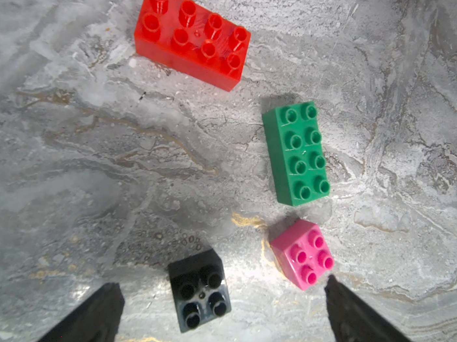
The lateral shift required before the jaws line up with the green brick at pixel (x=291, y=122) is 43 mm right.
In camera coordinates, the green brick at pixel (x=291, y=122) has a depth of 142 mm.
Depth-wise, along the approach, the pink brick at pixel (x=299, y=248) lies in front of the fingers by 46 mm.
The pink brick at pixel (x=299, y=248) is positioned to the gripper's right.
